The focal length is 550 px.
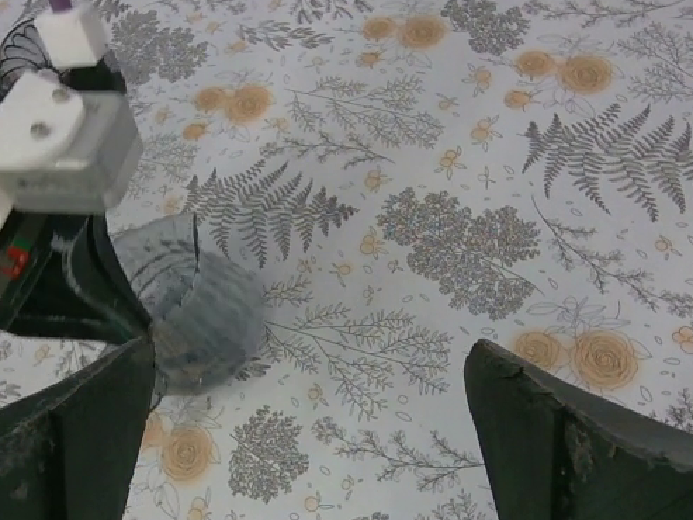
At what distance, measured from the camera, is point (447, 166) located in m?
0.445

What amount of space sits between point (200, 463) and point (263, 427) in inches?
2.00

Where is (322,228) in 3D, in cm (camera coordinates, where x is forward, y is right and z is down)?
(44.1, -2.0, -2.5)

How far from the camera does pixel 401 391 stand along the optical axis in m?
0.372

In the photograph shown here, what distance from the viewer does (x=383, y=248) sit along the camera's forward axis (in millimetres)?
423

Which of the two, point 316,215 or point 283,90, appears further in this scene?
point 283,90

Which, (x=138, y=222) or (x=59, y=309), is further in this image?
(x=138, y=222)

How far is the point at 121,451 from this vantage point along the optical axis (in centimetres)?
11.9

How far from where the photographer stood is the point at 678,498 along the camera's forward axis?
6.5 cm

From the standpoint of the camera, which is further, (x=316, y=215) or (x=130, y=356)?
(x=316, y=215)

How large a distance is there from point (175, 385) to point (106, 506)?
0.282 meters

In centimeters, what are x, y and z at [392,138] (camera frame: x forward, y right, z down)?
(46.7, 3.8, -10.1)

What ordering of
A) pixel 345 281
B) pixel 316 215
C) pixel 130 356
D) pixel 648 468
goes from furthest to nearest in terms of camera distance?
1. pixel 316 215
2. pixel 345 281
3. pixel 130 356
4. pixel 648 468

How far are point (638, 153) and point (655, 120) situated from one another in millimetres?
33

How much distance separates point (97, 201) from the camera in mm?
205

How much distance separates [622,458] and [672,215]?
374mm

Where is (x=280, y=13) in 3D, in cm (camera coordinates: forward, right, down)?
(56.2, -6.7, -24.8)

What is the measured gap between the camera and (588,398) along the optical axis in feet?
0.334

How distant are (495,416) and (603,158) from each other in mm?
353

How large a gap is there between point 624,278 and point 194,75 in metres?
0.425

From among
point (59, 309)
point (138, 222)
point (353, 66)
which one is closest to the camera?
point (59, 309)

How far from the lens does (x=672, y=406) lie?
340 millimetres

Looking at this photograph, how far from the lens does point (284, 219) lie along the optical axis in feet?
1.479
